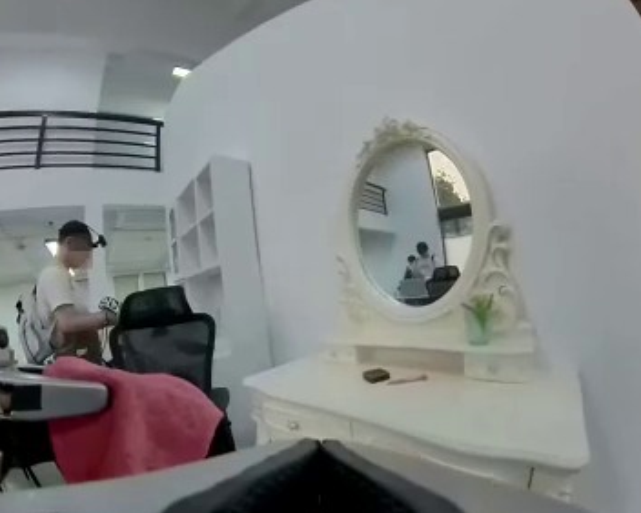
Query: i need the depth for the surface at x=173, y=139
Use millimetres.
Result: ~3005 millimetres
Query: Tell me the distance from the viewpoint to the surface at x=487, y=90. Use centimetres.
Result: ~76.2 centimetres
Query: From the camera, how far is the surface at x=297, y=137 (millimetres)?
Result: ~1412 millimetres
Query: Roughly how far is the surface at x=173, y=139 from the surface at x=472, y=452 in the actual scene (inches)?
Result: ~147.7 inches
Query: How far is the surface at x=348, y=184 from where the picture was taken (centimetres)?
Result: ~111.6 centimetres
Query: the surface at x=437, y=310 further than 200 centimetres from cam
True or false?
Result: false
